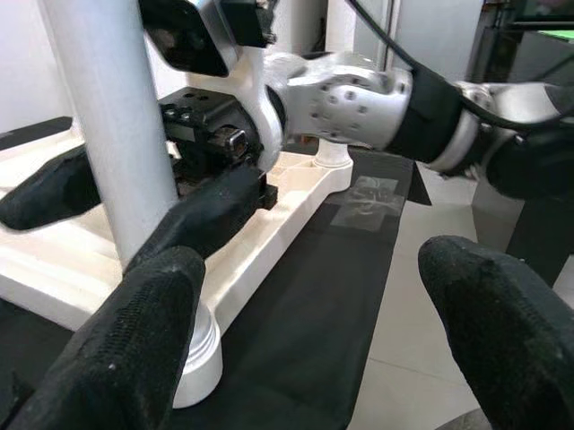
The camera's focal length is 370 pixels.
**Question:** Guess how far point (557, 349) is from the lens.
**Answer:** 56 mm.

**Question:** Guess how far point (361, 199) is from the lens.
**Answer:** 509 mm.

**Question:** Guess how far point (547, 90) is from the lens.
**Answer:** 229 mm.

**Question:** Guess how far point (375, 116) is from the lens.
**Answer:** 233 mm.

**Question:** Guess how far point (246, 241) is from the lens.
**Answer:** 323 mm.

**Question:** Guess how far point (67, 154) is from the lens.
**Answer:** 178 mm.

